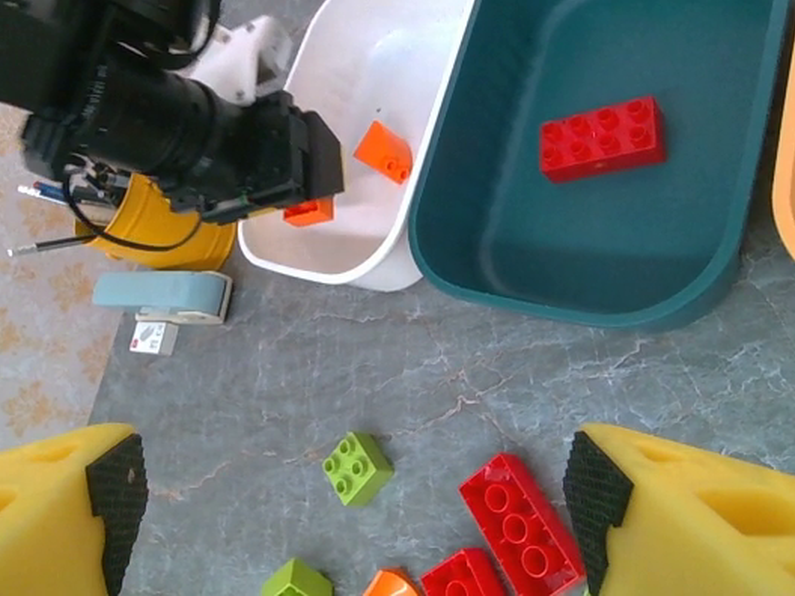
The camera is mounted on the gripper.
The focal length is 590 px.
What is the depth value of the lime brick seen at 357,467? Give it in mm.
356
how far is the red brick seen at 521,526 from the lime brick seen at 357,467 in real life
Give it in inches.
4
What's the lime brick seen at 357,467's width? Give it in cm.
4
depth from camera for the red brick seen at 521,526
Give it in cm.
29
